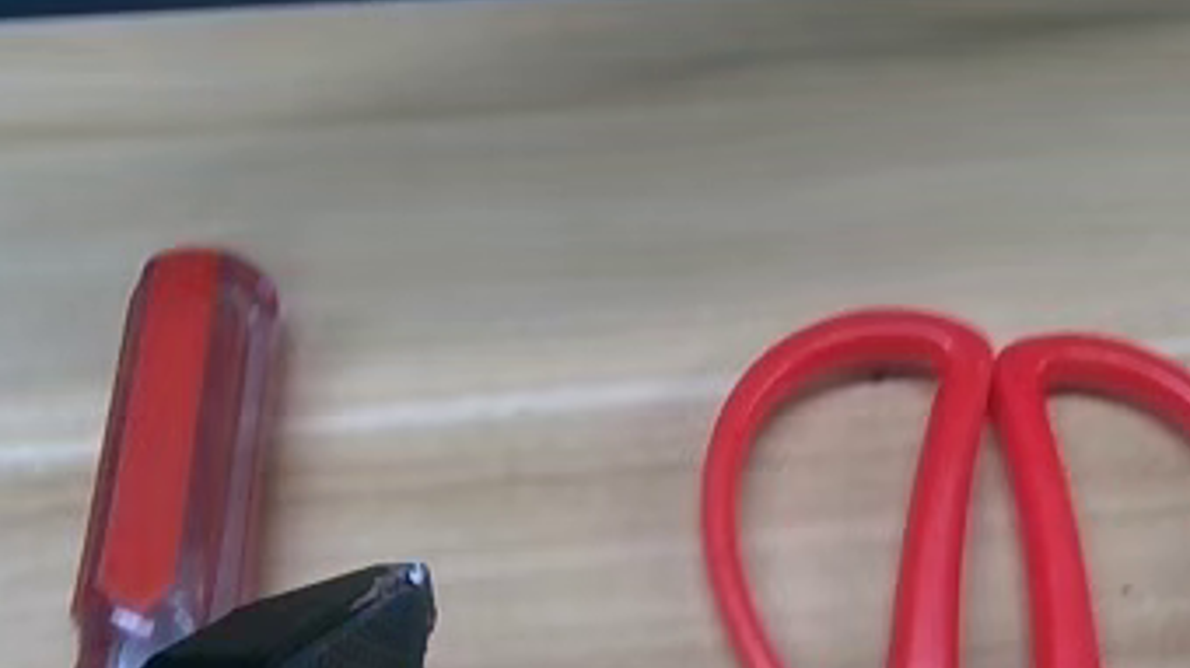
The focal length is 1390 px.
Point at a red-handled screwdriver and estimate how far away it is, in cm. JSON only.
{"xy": [173, 557], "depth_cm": 19.1}
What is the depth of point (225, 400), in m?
0.210
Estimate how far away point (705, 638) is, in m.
0.209
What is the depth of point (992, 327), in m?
0.241
